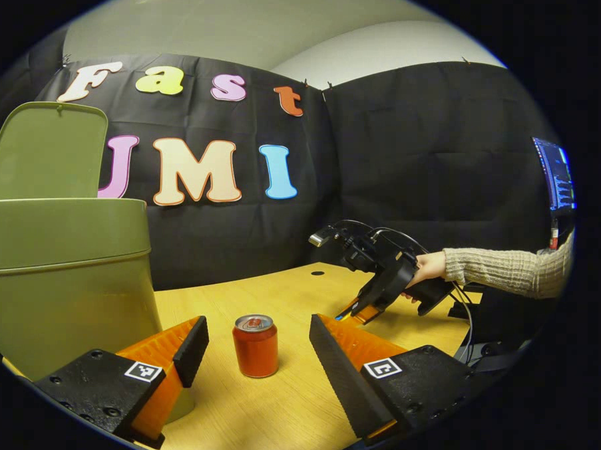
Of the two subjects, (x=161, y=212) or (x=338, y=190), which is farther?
(x=338, y=190)

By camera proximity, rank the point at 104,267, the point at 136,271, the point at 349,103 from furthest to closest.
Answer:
the point at 349,103
the point at 136,271
the point at 104,267

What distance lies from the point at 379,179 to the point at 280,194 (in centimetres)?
47.9

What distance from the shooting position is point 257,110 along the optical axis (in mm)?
847

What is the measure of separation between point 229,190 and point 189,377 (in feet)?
2.47

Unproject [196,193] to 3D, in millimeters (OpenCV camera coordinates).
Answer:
(-359, -127, 665)

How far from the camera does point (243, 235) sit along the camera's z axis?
78.5 centimetres

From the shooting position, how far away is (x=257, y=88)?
85.2 cm

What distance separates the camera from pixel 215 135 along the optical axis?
28.35 inches

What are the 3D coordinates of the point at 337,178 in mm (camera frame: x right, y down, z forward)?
(204, -275, 1081)

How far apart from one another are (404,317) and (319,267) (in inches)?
22.29

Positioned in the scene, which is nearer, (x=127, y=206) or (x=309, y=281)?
(x=127, y=206)

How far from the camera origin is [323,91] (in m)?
0.99

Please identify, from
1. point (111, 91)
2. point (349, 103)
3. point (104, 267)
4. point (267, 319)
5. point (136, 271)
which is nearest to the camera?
point (104, 267)

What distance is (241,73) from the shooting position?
31.13 inches

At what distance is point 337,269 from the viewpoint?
2.894 ft

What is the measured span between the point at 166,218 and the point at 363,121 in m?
1.01

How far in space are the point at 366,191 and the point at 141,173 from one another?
3.119ft

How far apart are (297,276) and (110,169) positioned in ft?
2.66

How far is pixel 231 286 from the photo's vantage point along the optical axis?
2.166 feet

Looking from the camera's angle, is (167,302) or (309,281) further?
(309,281)

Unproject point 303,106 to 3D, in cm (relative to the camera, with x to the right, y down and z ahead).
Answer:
(5.4, -74.4, 100.9)

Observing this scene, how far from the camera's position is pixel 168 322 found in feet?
1.15
